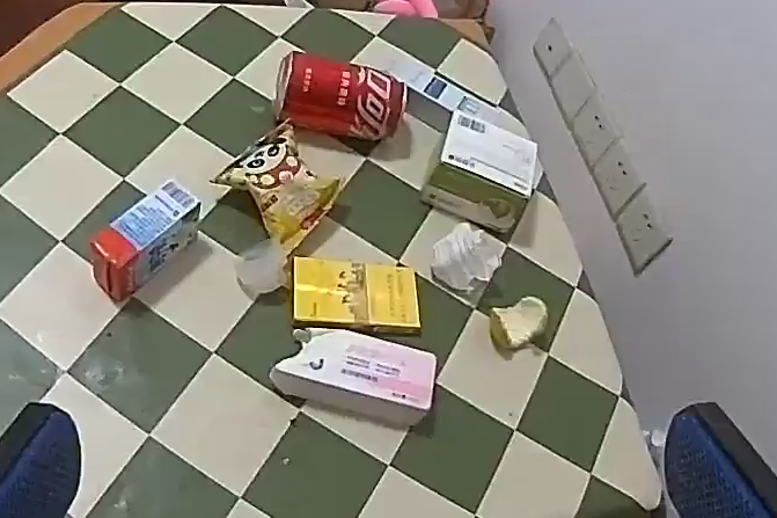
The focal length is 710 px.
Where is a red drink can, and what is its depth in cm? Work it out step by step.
Pixel: (328, 97)
Edge pixels: (278, 86), (403, 112)
Apparent span = √((403 - 278)² + (112 - 86)²) = 128 px
Physical span ≈ 11.1 cm
Depth = focal length · physical span / apparent span = 710 · 11.1 / 128 = 61.6 cm
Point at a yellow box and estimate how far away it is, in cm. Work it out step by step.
Pixel: (366, 296)
Edge pixels: (291, 290), (417, 298)
Apparent span = √((417 - 291)² + (298 - 290)²) = 126 px
Physical span ≈ 10.0 cm
Depth = focal length · physical span / apparent span = 710 · 10.0 / 126 = 56.3 cm
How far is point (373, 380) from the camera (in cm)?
48.5
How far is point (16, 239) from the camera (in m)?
0.50
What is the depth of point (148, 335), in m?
0.49
